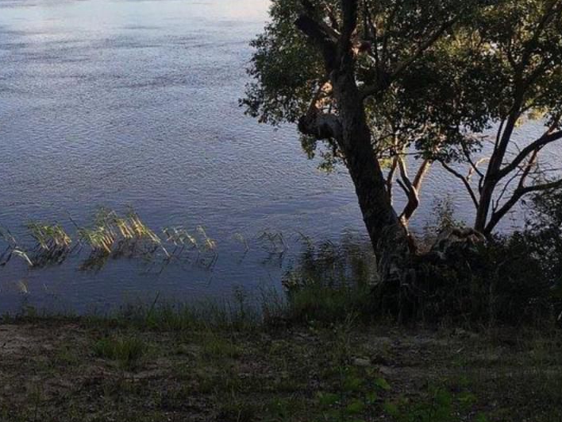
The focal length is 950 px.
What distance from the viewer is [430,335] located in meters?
10.5

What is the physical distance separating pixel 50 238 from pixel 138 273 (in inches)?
83.0

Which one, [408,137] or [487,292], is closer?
[487,292]

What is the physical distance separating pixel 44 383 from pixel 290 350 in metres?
2.50

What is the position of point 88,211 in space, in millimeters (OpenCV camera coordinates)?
(-3770, 31, 18497)

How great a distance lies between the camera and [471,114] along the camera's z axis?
14962mm

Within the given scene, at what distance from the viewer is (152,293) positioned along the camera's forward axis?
48.0 feet

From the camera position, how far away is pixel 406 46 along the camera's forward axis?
14325 mm

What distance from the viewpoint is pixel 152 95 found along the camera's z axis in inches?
1097

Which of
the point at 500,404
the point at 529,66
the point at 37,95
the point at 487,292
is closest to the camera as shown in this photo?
the point at 500,404

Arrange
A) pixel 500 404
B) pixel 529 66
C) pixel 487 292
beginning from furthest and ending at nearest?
pixel 529 66
pixel 487 292
pixel 500 404

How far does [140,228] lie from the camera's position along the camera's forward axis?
1732cm

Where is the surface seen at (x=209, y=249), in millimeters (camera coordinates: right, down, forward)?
(-1280, 674, 16999)

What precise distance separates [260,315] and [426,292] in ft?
7.20

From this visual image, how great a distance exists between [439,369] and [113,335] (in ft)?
11.2

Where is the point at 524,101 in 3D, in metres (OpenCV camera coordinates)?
(3.68, -1.70, 15.21)

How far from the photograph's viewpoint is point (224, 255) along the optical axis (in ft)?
55.2

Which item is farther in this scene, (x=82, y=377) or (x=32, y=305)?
(x=32, y=305)

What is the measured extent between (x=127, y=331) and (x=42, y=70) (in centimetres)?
2252

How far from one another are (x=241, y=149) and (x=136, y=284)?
8.83 m

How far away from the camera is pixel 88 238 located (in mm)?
16937

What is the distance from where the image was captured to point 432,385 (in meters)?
7.72

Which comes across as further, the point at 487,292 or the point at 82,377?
the point at 487,292
